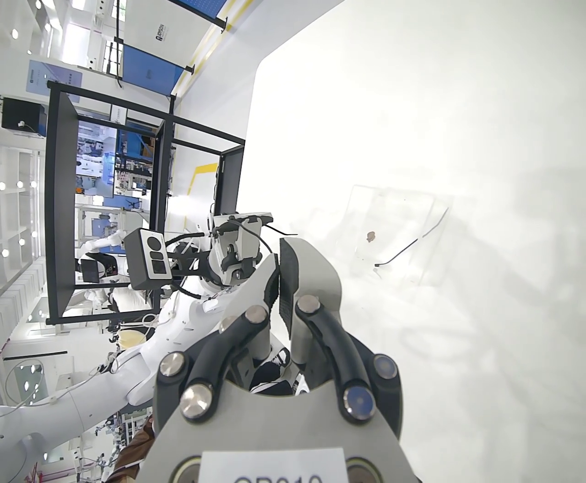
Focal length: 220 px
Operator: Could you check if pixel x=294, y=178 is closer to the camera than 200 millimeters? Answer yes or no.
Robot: No.
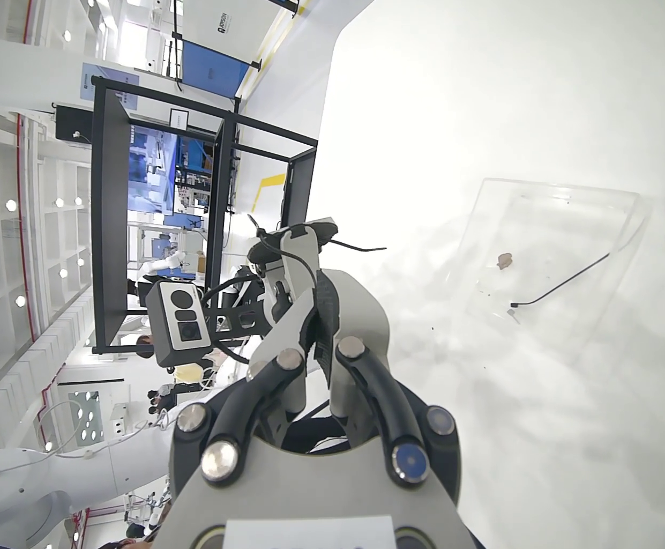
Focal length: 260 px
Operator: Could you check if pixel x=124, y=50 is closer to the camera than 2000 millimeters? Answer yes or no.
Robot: No.
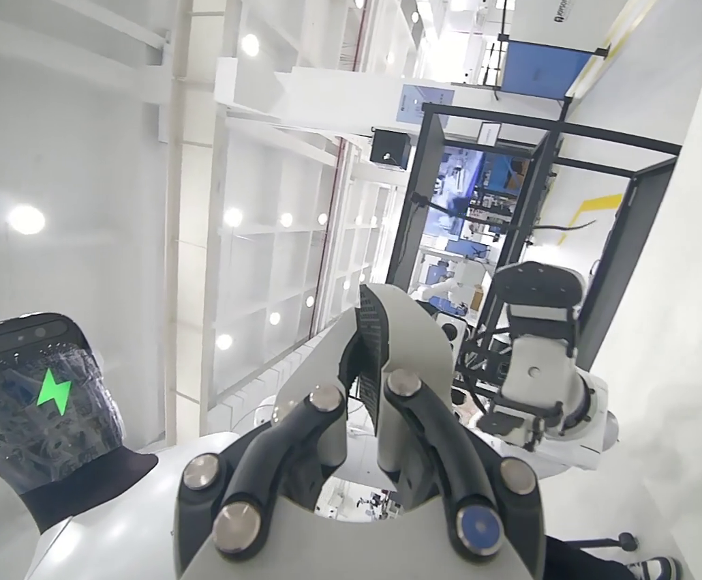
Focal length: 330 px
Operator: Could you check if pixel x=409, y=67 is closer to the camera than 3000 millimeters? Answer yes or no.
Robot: No.
